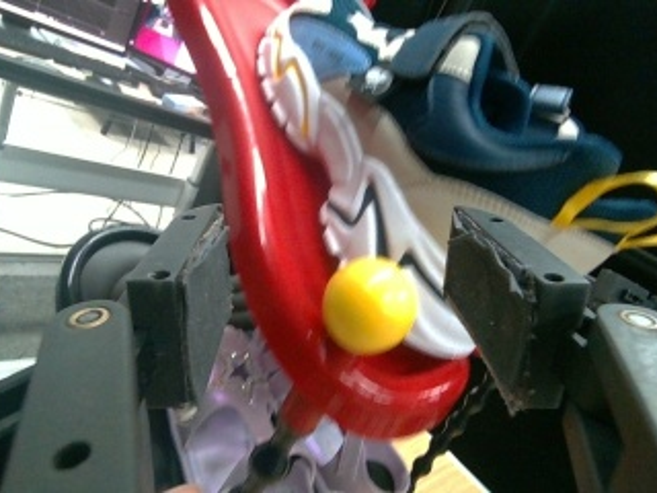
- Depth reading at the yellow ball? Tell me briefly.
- Somewhere near 141 millimetres.
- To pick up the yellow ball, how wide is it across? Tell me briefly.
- Best guess: 31 millimetres.
